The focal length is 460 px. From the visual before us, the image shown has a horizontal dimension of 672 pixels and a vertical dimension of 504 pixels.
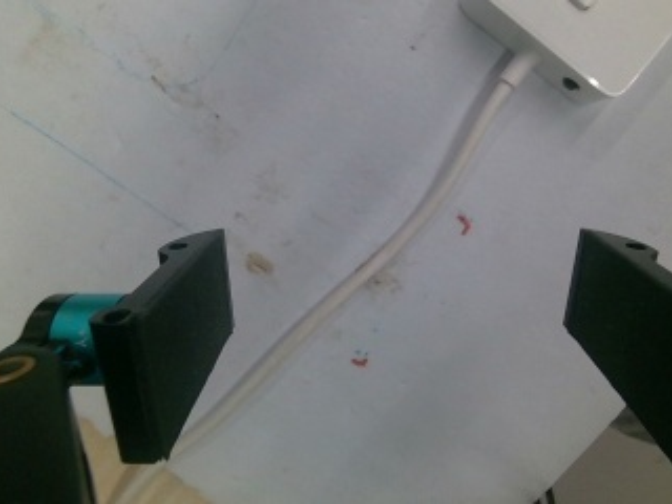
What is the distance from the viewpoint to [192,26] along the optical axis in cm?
22.8

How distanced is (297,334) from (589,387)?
0.171 meters

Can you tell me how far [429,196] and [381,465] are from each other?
0.162m

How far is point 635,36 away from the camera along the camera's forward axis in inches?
7.46

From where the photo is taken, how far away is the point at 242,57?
0.230 meters

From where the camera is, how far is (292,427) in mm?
269

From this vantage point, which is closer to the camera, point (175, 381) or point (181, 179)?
point (175, 381)

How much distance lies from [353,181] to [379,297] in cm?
6.4

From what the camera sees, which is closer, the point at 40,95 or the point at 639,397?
the point at 639,397

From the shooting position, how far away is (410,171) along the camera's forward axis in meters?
0.236

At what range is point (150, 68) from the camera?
9.19 inches

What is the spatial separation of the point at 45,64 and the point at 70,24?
2.4 centimetres

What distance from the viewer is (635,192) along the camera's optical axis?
0.758ft

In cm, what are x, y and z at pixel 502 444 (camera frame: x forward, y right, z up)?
(26.4, 9.9, -11.4)

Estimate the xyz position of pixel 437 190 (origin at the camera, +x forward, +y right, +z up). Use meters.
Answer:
(0.234, 0.053, 0.032)

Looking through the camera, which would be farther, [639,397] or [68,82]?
[68,82]

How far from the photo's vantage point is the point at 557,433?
0.858 feet
